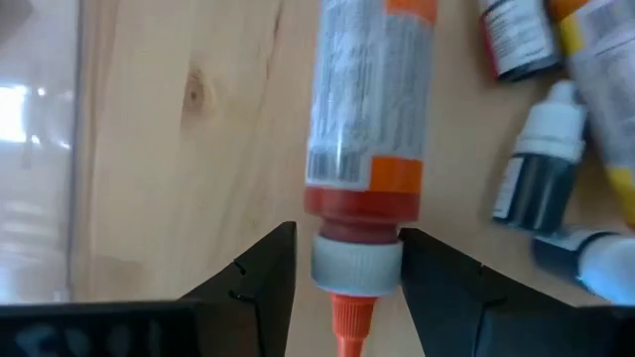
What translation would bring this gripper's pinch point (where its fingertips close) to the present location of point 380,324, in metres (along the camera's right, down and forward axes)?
(0.014, 0.038, 0.018)

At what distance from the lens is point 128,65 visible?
133mm

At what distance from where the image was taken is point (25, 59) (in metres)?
0.14

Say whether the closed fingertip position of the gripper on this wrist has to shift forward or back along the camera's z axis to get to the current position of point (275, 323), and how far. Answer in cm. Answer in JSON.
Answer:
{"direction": "back", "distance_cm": 3.5}

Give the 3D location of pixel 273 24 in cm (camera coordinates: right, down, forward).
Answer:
(-1.9, -6.2, 12.7)

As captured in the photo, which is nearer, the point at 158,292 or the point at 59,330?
the point at 59,330

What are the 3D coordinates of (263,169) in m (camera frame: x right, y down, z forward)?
(-0.023, -0.005, 0.129)

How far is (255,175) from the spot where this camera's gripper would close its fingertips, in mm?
46

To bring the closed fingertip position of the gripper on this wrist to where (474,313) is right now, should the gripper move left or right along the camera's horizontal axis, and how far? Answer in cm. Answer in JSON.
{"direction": "right", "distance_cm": 2.1}

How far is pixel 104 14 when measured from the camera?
0.13m

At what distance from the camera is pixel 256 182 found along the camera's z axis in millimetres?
129

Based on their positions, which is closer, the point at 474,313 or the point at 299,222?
the point at 474,313

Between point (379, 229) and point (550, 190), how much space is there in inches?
2.27

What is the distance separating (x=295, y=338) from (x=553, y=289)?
103mm

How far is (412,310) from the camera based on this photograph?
93mm

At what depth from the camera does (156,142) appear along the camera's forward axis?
0.13m

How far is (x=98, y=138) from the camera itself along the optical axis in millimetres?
134

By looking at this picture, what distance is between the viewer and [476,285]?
6.7 cm

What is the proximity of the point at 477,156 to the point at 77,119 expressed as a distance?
6.49 inches

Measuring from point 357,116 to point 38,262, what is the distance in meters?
0.15

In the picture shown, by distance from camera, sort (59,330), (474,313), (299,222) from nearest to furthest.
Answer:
(59,330), (474,313), (299,222)

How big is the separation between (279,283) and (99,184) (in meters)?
0.10

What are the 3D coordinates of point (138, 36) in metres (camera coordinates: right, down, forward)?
(-0.075, -0.060, 0.132)

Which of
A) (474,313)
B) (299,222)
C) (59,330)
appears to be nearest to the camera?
(59,330)

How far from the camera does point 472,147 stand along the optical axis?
123 millimetres

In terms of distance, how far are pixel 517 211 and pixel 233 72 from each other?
115 mm
